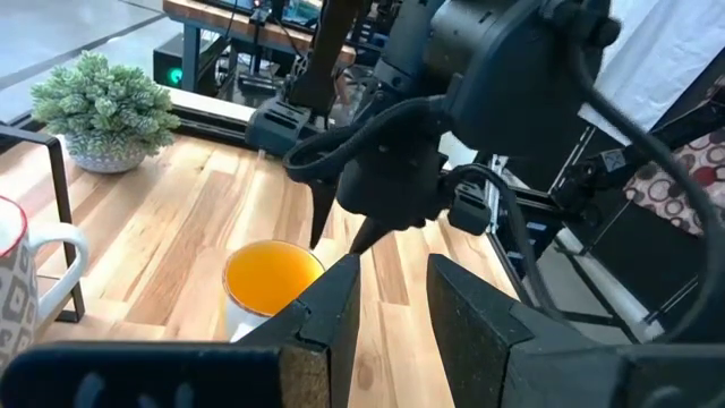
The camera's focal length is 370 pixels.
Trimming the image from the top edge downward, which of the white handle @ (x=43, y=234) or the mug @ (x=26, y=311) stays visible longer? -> the mug
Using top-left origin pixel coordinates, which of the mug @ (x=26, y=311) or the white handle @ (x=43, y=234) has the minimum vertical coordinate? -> the white handle
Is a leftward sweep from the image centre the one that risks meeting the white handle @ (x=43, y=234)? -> yes
